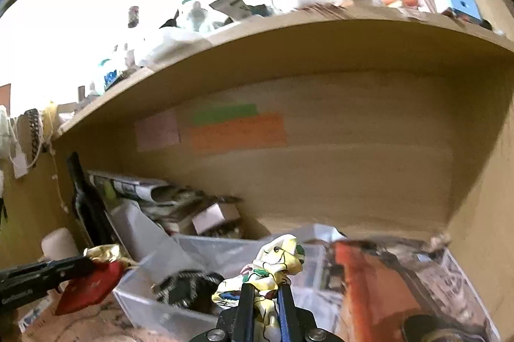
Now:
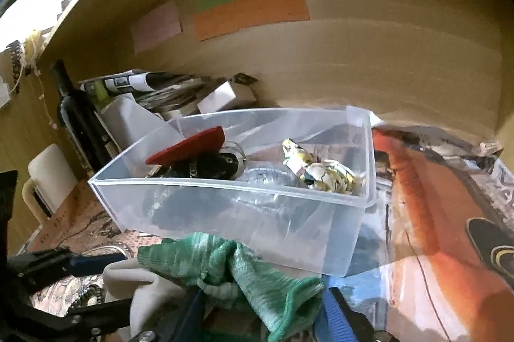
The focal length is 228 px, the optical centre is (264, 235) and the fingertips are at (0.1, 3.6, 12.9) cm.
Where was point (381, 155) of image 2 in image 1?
[339, 270]
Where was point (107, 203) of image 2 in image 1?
[124, 304]
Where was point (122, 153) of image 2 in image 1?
[136, 267]
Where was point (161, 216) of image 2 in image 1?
[169, 323]
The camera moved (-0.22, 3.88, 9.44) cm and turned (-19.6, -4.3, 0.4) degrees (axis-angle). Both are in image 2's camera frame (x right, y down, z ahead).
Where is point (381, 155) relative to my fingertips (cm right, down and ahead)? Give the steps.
In image 1: (339, 270)
Lens distortion: too large to triangulate
Estimated depth ≈ 26.5 cm
Right of the camera ≈ 15.9 cm
Down from the camera ≈ -10.8 cm
Offset = (right, down, depth) − fingertips = (15.9, -10.8, 26.5) − (0.1, 3.6, 12.9) = (15.8, -14.4, 13.6) cm
Would closing now pinch that exact spot? no
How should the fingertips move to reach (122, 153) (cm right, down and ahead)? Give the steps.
In image 1: (136, 267)
Lens distortion: too large to triangulate
Estimated depth ≈ 21.4 cm
Right of the camera ≈ -16.5 cm
Down from the camera ≈ -9.6 cm
Offset = (right, down, depth) − fingertips = (-16.5, -9.6, 21.4) − (0.1, 3.6, 12.9) = (-16.6, -13.2, 8.5) cm
Would closing now pinch that exact spot? no
